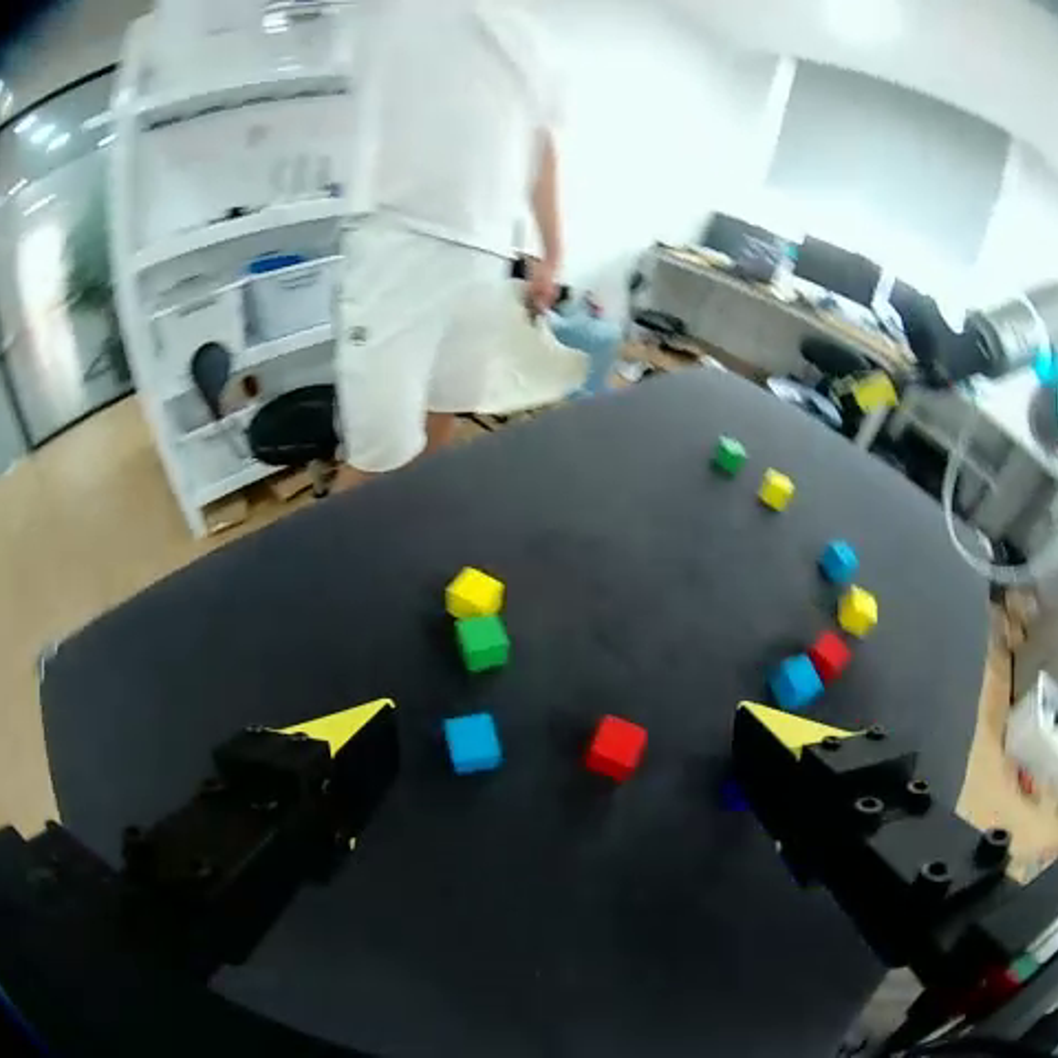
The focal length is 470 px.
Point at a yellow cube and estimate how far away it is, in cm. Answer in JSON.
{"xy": [470, 596], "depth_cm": 34.8}
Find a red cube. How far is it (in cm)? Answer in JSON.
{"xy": [618, 743], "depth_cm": 27.9}
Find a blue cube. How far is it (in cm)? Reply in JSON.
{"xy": [470, 737], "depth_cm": 26.9}
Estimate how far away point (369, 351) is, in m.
0.718
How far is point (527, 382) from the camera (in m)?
1.560
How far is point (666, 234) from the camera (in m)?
2.567
